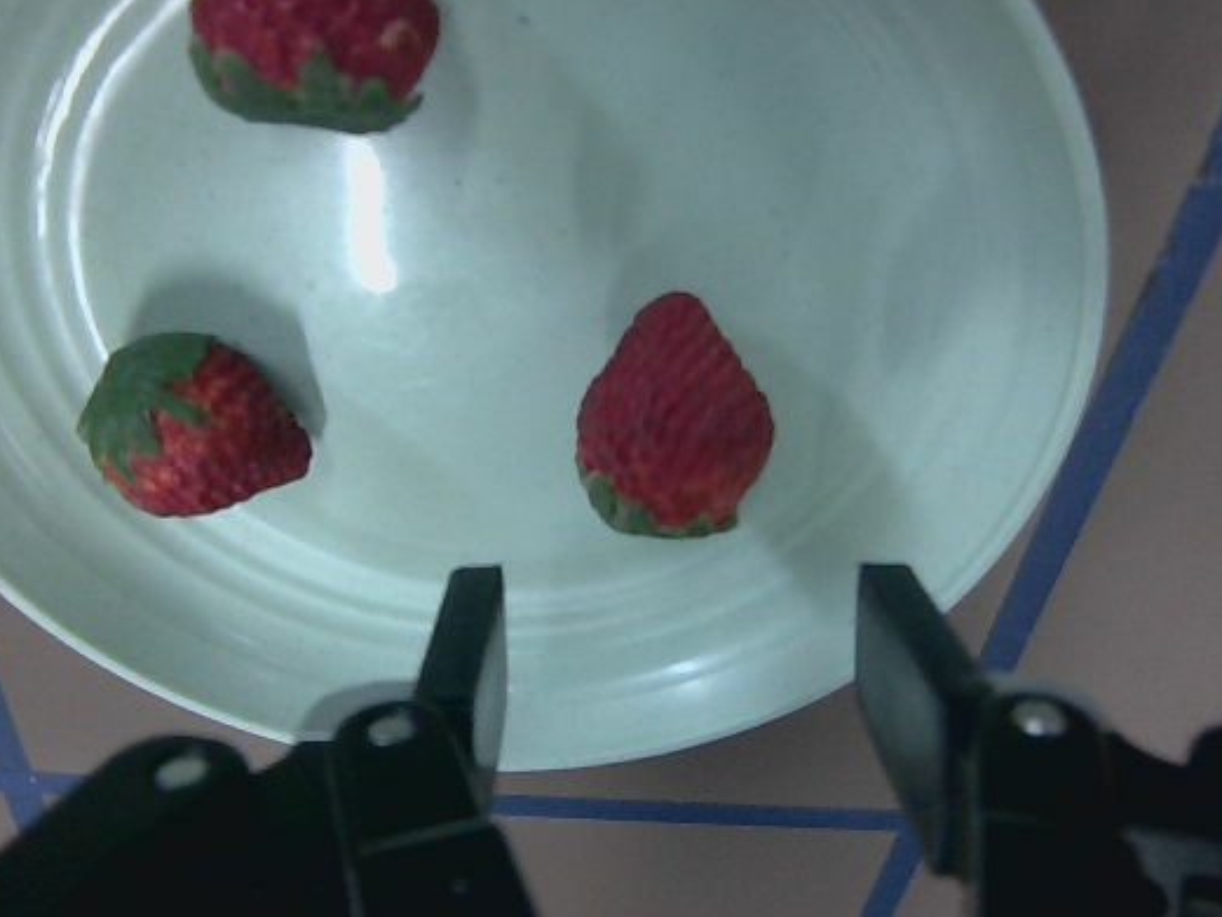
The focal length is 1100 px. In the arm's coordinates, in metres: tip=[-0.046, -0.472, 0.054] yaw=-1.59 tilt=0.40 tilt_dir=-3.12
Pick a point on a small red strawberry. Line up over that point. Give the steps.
Small red strawberry: at (671, 423)
Spot straight below the gripper: (674, 494)
Error right in the image ~ -0.001 m
Error up in the image ~ 0.012 m
Image right, in the arm's axes = (cos(yaw), sin(yaw)) = (cos(-1.59), sin(-1.59)) = (-0.019, -1.000)
Image up, in the arm's axes = (-sin(yaw), cos(yaw)) = (1.000, -0.019)
Move = error right * image right + error up * image up = -0.001 * (-0.019, -1.000) + 0.012 * (1.000, -0.019) = (0.012, 0.001) m
Goal = tip + move = (-0.046, -0.472) + (0.012, 0.001) = (-0.034, -0.471) m
Length of the move = sqrt(0.012**2 + 0.001**2) = 0.012 m
Already lined up (within 0.02 m)? 0.012 < 0.02, so yes
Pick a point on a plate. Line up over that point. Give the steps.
Plate: at (744, 73)
Spot straight below the gripper: (674, 494)
Error right in the image ~ 0.010 m
Error up in the image ~ 0.064 m
Image right, in the arm's axes = (cos(yaw), sin(yaw)) = (cos(-1.59), sin(-1.59)) = (-0.019, -1.000)
Image up, in the arm's axes = (-sin(yaw), cos(yaw)) = (1.000, -0.019)
Move = error right * image right + error up * image up = 0.010 * (-0.019, -1.000) + 0.064 * (1.000, -0.019) = (0.064, -0.011) m
Goal = tip + move = (-0.046, -0.472) + (0.064, -0.011) = (0.018, -0.483) m
Length of the move = sqrt(0.064**2 + (-0.011)**2) = 0.065 m
Already lined up (within 0.02 m)? 0.065 >= 0.02, so no
